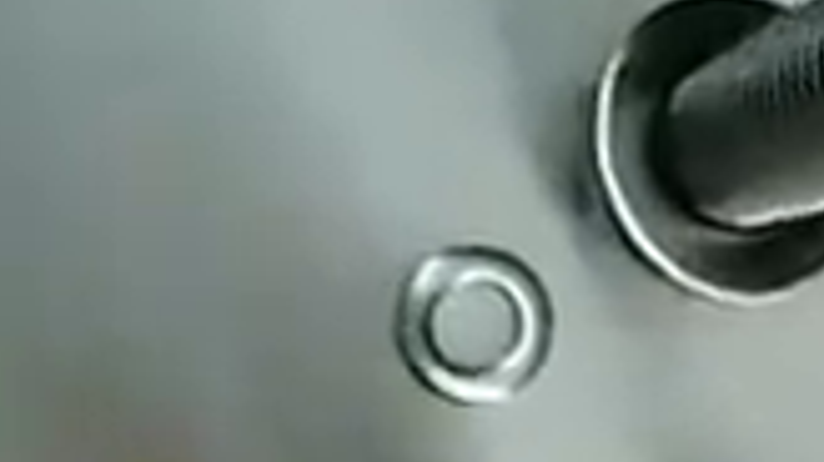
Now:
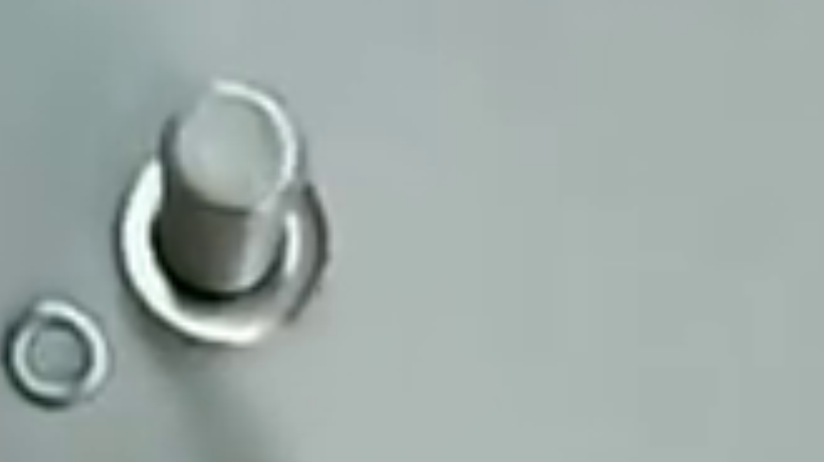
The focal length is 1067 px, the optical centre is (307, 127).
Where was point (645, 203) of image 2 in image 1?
out of view
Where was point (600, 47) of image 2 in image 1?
out of view
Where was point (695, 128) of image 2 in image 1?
out of view
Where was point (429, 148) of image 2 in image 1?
out of view
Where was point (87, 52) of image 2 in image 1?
out of view
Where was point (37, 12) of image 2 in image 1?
out of view
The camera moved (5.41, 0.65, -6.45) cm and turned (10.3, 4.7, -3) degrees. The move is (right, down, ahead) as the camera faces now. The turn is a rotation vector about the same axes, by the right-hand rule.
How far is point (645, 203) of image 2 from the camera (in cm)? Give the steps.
In image 1: out of view, so can't triangulate
Depth: about 21.3 cm
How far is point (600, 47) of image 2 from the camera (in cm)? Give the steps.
In image 1: out of view, so can't triangulate
Depth: about 22.4 cm
